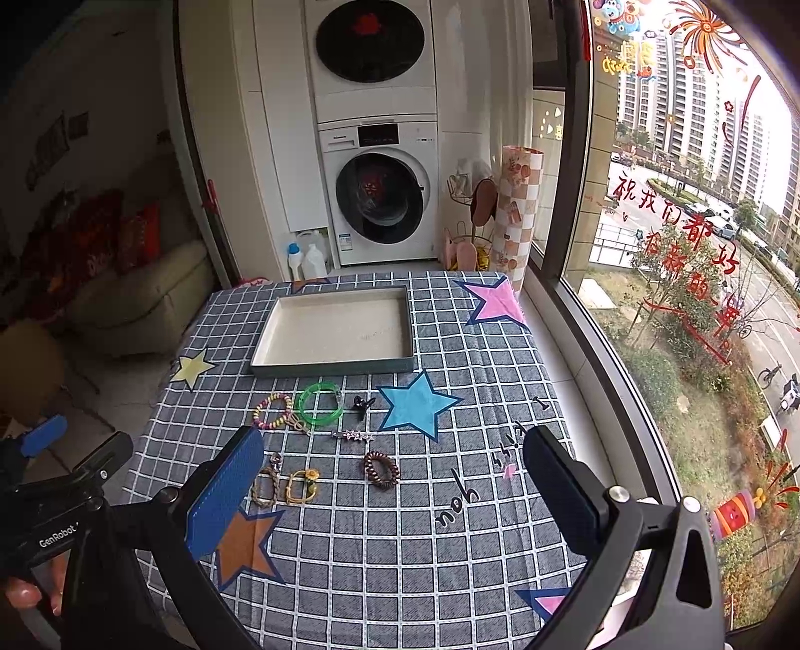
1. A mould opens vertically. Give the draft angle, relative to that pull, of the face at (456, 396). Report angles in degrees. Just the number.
90
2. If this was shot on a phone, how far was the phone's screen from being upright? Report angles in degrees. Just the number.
42
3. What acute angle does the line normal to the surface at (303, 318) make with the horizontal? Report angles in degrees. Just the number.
89
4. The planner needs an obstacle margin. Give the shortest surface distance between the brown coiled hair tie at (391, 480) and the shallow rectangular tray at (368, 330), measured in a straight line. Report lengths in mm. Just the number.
147
